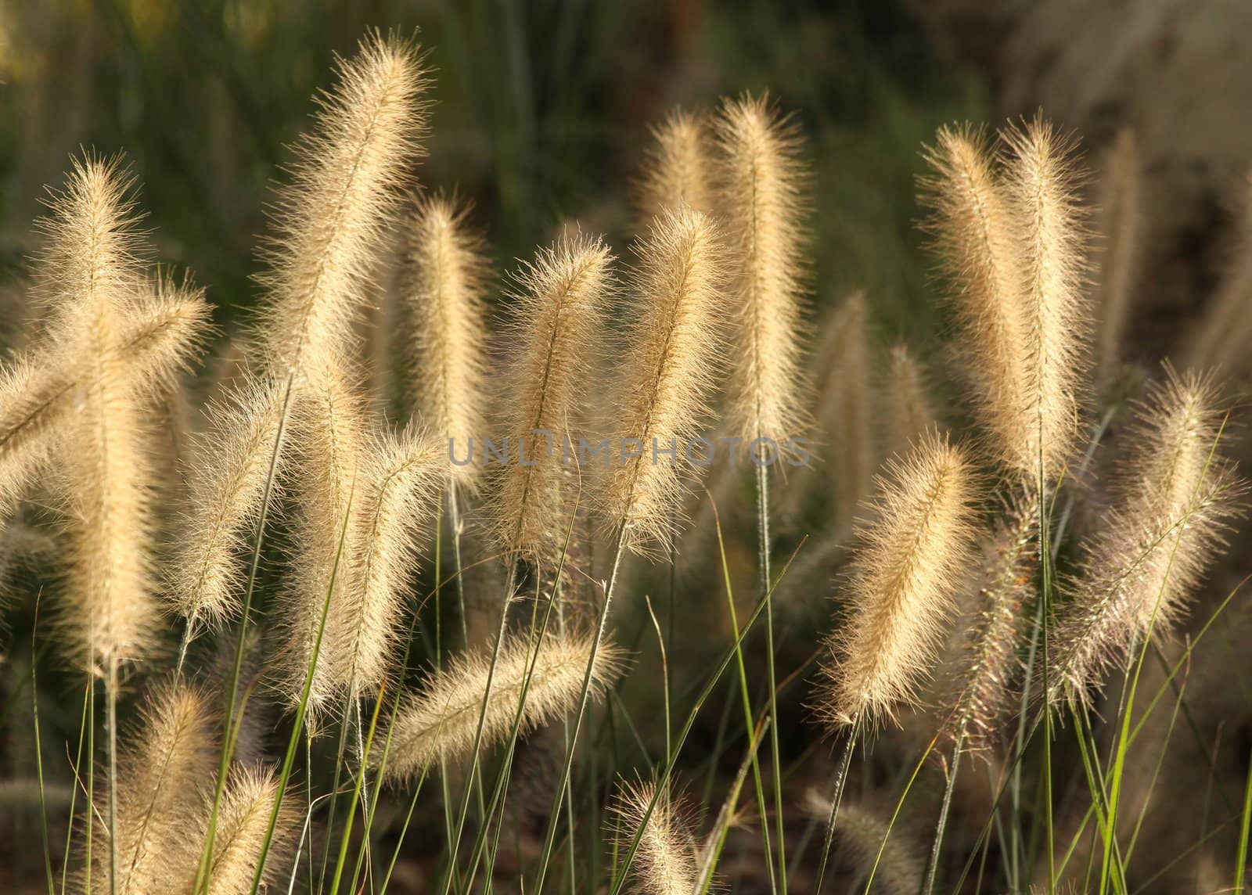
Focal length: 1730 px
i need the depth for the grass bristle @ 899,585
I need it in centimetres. About 49.9 cm
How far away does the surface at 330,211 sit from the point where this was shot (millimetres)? About 520 mm
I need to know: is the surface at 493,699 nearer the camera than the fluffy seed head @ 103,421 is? No
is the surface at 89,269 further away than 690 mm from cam No
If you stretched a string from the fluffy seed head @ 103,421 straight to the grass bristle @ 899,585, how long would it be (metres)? About 0.225 m
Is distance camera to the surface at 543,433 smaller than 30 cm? No
